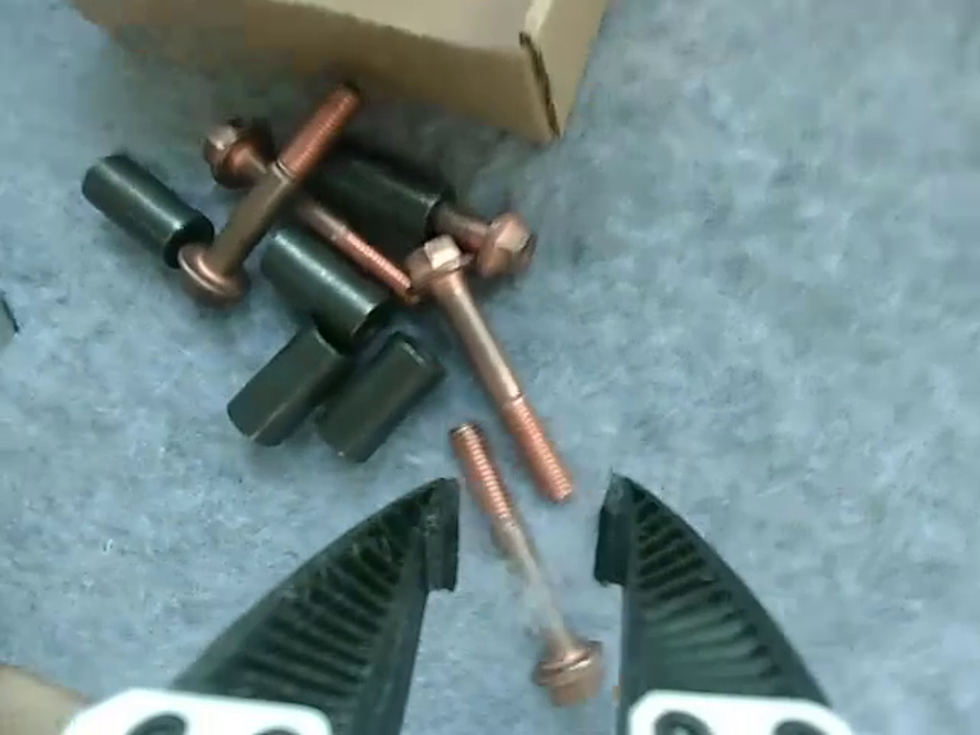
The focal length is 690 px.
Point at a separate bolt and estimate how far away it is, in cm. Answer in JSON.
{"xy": [437, 264], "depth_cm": 17.4}
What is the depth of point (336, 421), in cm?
18.0
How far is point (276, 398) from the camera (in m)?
0.182
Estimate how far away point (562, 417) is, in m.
0.184
